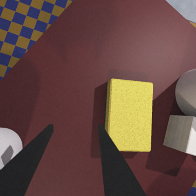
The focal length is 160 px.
The spot at (x=104, y=97) lies at roughly 25.7 cm from the camera.
The camera sees the cube at pixel (x=194, y=136) at a depth of 22.6 cm.
Relative to the camera, the spot at (x=34, y=19) sits at a depth of 24.2 cm.
In this image, the depth of the sponge at pixel (x=129, y=114) is roughly 23.6 cm.
Looking through the camera, the spot at (x=29, y=9) is about 24.1 cm away.
The distance separating the cube at pixel (x=194, y=136) and the sponge at pixel (x=129, y=114) is roughly 9.3 cm.
In camera coordinates, the spot at (x=103, y=99) has a depth of 25.6 cm.
